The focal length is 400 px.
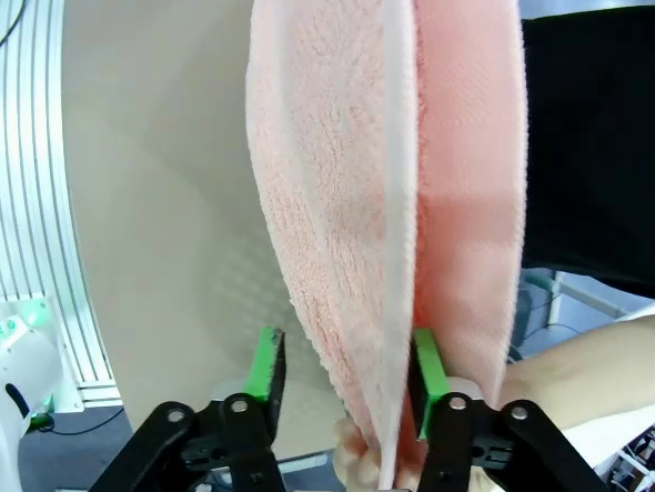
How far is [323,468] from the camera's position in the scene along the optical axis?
1.768m

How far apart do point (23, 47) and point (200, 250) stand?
1.636 feet

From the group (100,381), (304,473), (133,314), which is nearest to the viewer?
(133,314)

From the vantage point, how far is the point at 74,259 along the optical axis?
0.600 metres

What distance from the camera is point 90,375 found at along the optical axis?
2.121 ft

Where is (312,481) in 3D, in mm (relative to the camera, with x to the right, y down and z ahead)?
(-78, 1177, 1782)

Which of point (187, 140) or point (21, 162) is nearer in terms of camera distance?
point (187, 140)

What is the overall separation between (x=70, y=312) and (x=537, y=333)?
204.7 cm

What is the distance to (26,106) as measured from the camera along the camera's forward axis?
0.517 metres

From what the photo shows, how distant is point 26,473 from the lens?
4.727ft

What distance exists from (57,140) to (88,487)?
189.8 cm

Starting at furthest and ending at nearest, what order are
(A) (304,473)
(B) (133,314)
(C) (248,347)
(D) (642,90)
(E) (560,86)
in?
1. (A) (304,473)
2. (C) (248,347)
3. (B) (133,314)
4. (E) (560,86)
5. (D) (642,90)

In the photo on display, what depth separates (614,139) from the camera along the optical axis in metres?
0.376

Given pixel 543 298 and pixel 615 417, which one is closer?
pixel 615 417

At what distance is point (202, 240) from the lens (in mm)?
515

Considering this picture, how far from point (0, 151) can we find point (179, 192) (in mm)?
390

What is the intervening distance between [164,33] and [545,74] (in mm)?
512

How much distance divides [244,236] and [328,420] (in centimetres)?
34.1

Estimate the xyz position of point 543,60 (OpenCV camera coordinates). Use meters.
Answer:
(0.303, -0.261, 0.468)

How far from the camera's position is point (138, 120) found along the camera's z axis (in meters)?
0.457

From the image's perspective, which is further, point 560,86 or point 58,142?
point 58,142

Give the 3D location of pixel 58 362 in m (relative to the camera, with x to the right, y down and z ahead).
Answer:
(-0.496, 0.214, 0.604)

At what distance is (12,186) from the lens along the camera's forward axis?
0.540 m
